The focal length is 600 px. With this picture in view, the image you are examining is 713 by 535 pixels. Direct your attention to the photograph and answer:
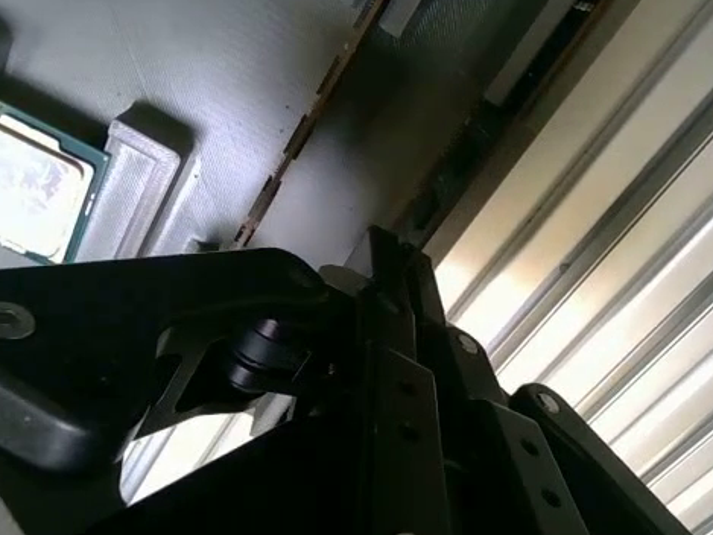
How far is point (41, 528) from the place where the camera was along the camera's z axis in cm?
6.0

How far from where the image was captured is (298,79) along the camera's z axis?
0.14 metres

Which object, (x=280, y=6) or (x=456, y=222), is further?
(x=456, y=222)

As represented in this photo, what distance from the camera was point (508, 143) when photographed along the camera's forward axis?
155 mm

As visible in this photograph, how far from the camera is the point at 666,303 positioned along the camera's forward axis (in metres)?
0.18

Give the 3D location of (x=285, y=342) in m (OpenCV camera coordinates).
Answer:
(-0.013, 0.014, 0.110)

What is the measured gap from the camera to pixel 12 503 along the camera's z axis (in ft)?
0.20

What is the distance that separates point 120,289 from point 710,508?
23.2 centimetres

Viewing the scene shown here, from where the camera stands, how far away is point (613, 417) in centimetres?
20.0

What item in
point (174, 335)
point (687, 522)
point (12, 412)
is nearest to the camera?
point (12, 412)

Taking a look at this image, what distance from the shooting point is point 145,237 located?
15.6cm

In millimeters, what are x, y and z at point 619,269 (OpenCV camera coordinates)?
(77, 1, 175)

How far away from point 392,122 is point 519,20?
37mm

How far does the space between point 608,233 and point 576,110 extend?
38 millimetres

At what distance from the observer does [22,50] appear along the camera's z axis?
0.466 feet

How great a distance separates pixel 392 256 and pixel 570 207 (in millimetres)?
62

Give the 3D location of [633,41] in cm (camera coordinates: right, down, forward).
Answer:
(6.8, -5.5, 14.7)

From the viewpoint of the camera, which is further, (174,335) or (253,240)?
(253,240)

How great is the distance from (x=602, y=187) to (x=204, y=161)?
0.349 feet

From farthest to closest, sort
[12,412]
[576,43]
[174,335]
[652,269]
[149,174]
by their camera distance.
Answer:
1. [652,269]
2. [149,174]
3. [576,43]
4. [174,335]
5. [12,412]

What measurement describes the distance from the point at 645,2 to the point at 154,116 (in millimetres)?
121

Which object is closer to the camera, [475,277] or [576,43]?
[576,43]

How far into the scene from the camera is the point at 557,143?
15.8cm
